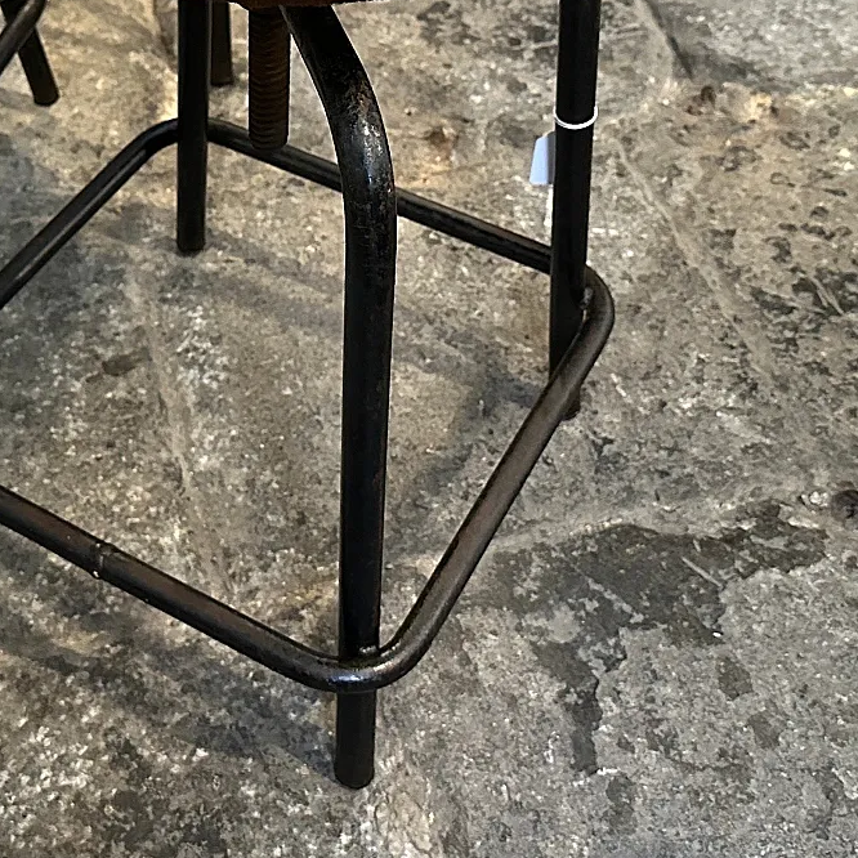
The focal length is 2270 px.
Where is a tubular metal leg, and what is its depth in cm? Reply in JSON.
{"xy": [358, 352], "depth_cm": 108.8}
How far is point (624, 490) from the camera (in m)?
1.41
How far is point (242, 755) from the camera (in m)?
1.27
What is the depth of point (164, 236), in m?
1.59
